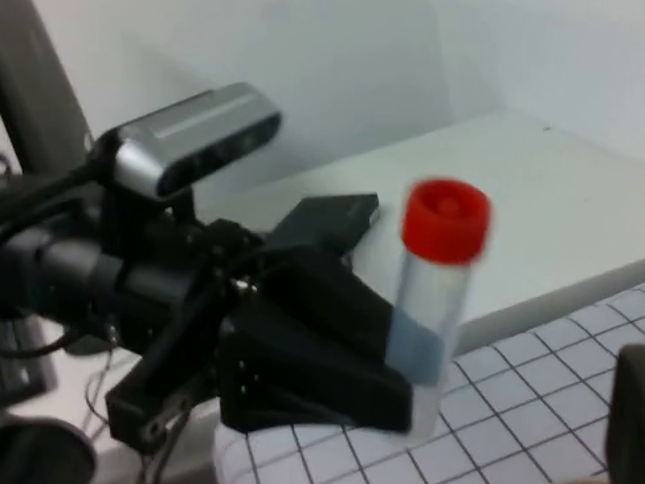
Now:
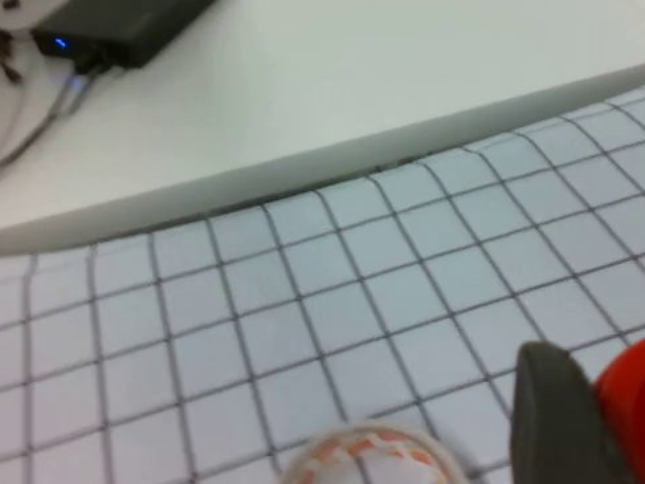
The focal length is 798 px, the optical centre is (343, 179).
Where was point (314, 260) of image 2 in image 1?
[501, 388]
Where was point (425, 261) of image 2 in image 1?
[586, 380]
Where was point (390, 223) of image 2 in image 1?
[551, 358]
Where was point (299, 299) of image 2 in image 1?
[497, 414]
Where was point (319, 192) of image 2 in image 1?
[493, 345]
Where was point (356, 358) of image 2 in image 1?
[551, 447]
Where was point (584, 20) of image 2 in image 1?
out of view
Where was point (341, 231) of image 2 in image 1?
[515, 368]
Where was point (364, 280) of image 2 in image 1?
[543, 397]
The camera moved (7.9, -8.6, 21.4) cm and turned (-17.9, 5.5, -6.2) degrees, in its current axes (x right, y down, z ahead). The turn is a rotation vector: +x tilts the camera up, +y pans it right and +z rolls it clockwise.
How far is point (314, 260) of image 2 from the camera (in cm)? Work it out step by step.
Same point in image 1: (501, 388)
Lens distortion: small
Without the rotation = (501, 388) rotated by (17.9, -5.5, 6.2) degrees = (409, 144)
Parallax in y = 144 − 260 = -116 px
Pixels from centre = 144 − 179 = -35 px
Depth = (focal length × move down − pixels from centre × move ahead) ÷ parallax = (798 × (-8.6) − (-35) × 21.4) ÷ (-116) = (-6862.8 − (-749)) ÷ (-116) = -6113.8 ÷ (-116) = 52.7 cm
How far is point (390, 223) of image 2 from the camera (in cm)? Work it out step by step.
Same point in image 1: (551, 358)
Lens distortion: small
Without the rotation = (551, 358) rotated by (17.9, -5.5, 6.2) degrees = (460, 121)
Parallax in y = 121 − 223 = -102 px
Pixels from centre = 121 − 179 = -58 px
Depth = (focal length × move down − pixels from centre × move ahead) ÷ parallax = (798 × (-8.6) − (-58) × 21.4) ÷ (-102) = (-6862.8 − (-1241.2)) ÷ (-102) = -5621.6 ÷ (-102) = 55.1 cm
